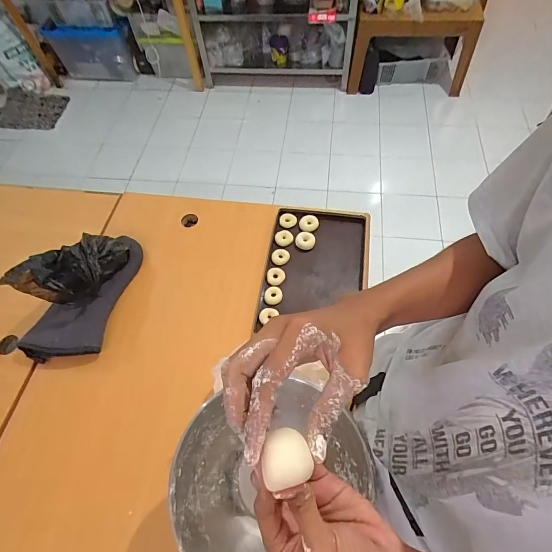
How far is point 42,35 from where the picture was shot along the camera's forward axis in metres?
2.115

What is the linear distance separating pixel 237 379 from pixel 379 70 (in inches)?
98.23

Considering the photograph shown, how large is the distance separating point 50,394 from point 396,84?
250.0 cm

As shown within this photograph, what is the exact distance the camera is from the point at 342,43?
220.9 centimetres

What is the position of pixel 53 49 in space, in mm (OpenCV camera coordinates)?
(-1390, -1415, 2185)

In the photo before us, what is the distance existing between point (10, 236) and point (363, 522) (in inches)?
46.48

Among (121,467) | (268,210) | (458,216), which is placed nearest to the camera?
(121,467)

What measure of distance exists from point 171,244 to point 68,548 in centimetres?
68.1

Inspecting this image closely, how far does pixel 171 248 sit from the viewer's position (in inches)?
36.67

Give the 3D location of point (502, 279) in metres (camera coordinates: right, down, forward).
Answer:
(0.217, 0.004, 0.334)

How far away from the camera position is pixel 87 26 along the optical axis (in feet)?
6.765

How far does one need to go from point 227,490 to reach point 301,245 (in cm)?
57.5

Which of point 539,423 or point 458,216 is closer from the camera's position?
point 539,423

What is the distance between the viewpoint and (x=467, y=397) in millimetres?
307

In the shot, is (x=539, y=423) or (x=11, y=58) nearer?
(x=539, y=423)

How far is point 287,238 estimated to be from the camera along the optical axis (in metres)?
0.925

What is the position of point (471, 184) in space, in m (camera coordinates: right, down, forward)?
(1.387, -0.650, 2.477)

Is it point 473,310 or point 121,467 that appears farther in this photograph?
point 121,467

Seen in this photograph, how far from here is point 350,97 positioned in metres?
2.241

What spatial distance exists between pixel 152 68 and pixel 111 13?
329mm

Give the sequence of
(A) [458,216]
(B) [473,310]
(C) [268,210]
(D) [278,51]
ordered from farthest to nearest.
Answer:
1. (D) [278,51]
2. (A) [458,216]
3. (C) [268,210]
4. (B) [473,310]

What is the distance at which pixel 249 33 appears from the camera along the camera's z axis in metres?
2.084

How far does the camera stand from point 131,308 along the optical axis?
2.792ft
